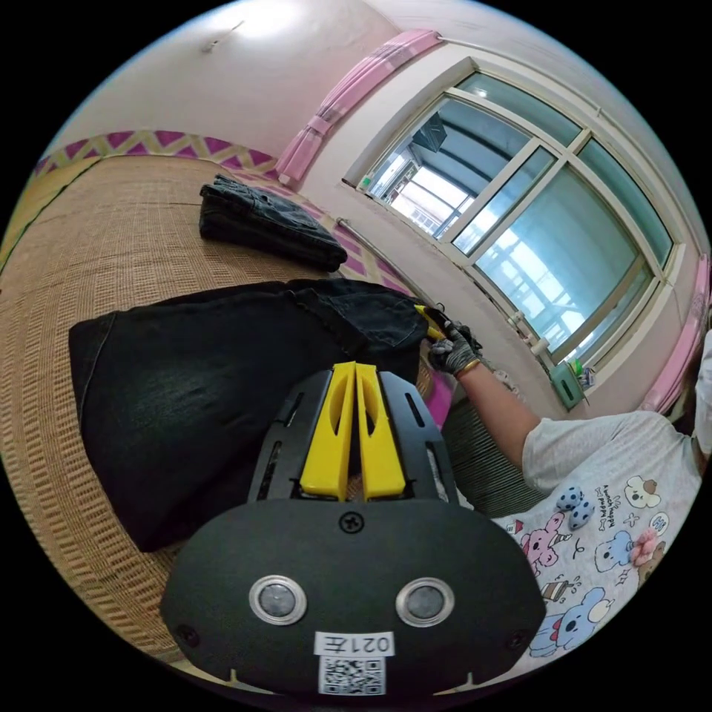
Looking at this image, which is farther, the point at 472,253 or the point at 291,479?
the point at 472,253

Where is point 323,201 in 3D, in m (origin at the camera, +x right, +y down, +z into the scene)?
(-0.332, -1.495, 1.586)

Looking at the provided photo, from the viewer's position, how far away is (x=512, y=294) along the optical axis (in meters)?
1.35

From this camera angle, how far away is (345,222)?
1511 millimetres

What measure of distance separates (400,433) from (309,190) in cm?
237.7

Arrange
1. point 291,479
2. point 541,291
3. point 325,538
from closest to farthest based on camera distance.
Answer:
point 325,538, point 291,479, point 541,291

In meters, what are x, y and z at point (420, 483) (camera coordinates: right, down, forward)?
(0.020, 0.040, 0.061)

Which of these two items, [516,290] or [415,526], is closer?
[415,526]

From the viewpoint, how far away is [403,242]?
1392 mm

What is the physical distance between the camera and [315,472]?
2.57 inches

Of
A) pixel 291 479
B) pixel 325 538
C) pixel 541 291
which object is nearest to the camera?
pixel 325 538

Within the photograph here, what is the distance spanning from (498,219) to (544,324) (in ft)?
3.01

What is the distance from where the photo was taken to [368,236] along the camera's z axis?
4.877ft

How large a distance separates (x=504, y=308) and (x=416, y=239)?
838mm

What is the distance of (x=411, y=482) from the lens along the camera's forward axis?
6.2 centimetres

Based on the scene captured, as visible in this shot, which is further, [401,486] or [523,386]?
[523,386]

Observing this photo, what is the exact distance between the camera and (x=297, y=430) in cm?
7.9

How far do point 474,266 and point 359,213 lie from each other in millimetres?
1017

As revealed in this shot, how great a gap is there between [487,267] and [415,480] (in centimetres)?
184.1

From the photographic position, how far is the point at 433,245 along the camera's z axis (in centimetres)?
133.2

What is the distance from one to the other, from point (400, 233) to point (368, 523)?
1.71 m

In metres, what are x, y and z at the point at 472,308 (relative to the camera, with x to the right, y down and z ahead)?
(0.801, -0.380, 1.326)

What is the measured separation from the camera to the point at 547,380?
3.870 ft
